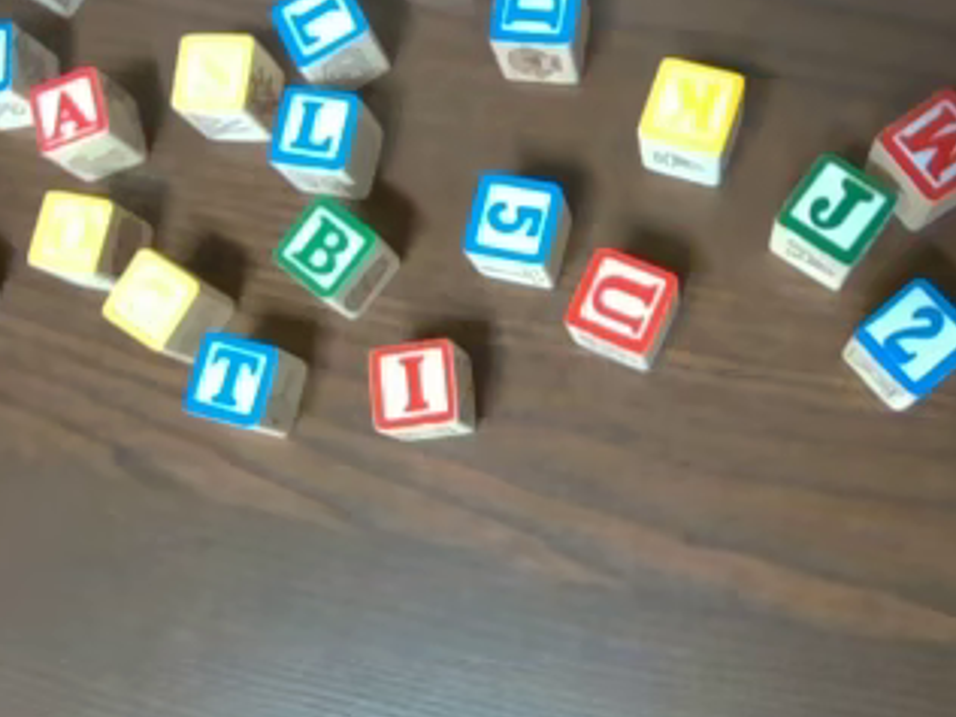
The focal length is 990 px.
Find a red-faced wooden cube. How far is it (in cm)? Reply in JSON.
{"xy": [92, 137], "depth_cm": 37.3}
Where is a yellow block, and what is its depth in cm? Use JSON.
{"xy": [697, 98], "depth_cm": 33.6}
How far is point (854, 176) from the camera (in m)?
0.325
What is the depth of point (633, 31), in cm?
37.6
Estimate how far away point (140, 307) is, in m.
0.360
